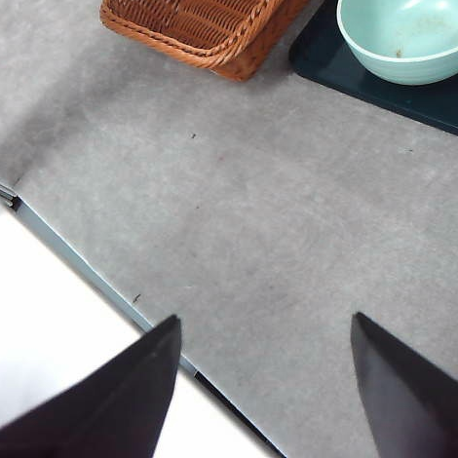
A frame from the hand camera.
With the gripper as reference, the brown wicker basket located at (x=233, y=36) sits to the left.
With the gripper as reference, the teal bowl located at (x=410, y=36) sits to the right.
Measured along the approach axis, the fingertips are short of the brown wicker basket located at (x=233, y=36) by 279 millimeters.
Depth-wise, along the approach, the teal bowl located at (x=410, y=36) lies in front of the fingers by 292 millimeters.
